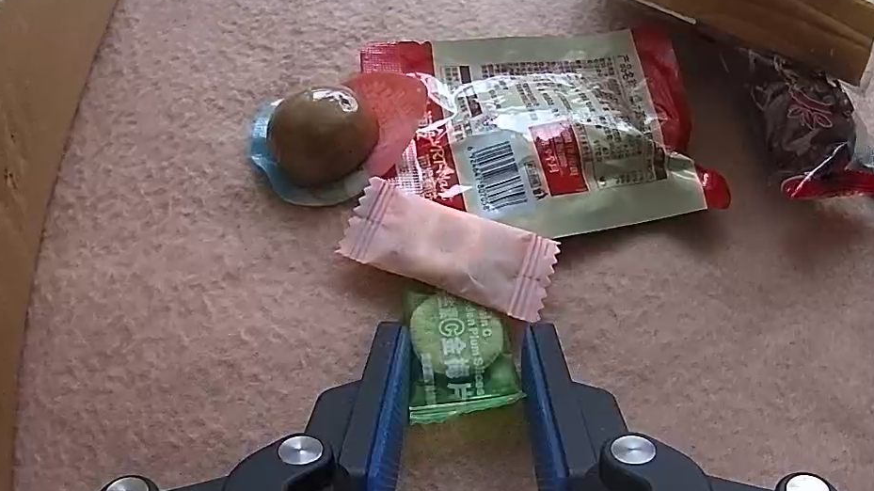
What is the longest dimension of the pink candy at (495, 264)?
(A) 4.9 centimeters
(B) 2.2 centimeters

(A)

